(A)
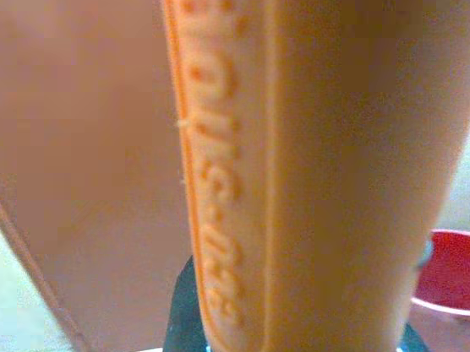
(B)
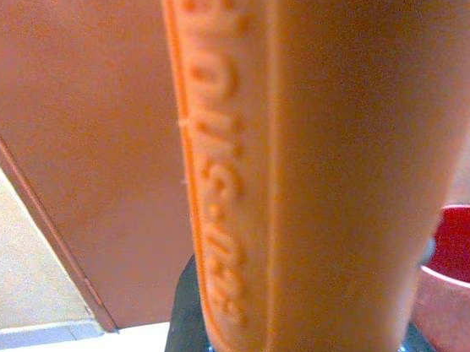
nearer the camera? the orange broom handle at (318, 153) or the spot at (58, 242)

The orange broom handle at (318, 153)

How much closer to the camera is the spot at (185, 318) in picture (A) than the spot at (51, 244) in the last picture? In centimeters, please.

82.3 centimetres

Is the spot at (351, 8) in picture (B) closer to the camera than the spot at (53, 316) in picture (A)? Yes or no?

Yes

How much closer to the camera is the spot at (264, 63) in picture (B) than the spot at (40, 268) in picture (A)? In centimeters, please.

85.1 centimetres

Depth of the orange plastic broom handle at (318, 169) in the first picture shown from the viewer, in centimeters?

5.0 centimetres

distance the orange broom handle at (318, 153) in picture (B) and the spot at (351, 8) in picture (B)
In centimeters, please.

1.9 centimetres

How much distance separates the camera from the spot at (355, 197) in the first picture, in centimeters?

5.1 centimetres

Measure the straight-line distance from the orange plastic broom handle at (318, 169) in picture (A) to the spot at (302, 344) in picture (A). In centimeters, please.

3.5 centimetres

